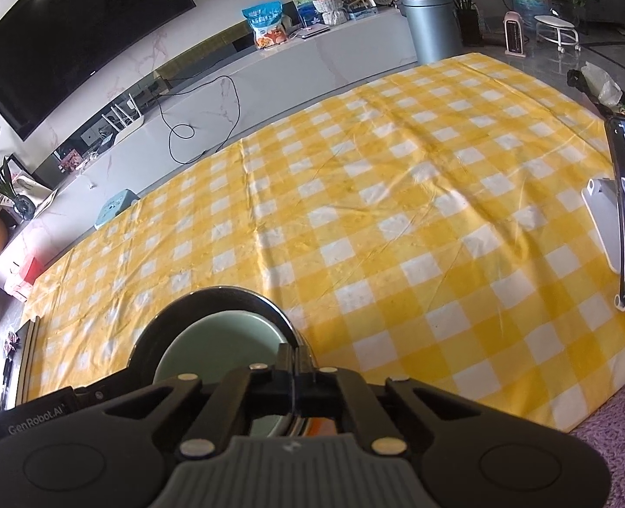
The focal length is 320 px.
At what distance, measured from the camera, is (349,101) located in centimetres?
52.1

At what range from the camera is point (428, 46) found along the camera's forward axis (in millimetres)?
1264

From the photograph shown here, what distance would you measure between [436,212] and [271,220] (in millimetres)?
192

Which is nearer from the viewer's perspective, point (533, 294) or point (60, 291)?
point (533, 294)

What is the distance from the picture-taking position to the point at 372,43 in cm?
137.5

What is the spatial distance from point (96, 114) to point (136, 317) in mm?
1683

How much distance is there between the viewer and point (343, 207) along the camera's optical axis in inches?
14.33

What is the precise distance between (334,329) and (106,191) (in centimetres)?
172.8

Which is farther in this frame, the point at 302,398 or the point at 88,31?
the point at 88,31

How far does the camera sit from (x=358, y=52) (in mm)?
1396

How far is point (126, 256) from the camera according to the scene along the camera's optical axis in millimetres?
474

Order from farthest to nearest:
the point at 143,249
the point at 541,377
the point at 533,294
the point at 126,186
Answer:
1. the point at 126,186
2. the point at 143,249
3. the point at 533,294
4. the point at 541,377

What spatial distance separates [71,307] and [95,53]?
144.8 cm

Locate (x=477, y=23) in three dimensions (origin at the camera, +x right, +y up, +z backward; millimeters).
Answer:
(943, 1310, -1321)

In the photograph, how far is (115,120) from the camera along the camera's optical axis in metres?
1.46

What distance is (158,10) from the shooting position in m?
1.10

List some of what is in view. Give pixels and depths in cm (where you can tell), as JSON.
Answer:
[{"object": "white case", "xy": [600, 216]}, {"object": "green bowl", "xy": [216, 348], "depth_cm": 17.3}, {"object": "purple rug", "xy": [618, 440]}]

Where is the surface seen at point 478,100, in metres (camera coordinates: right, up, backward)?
(0.255, 0.237, -0.415)
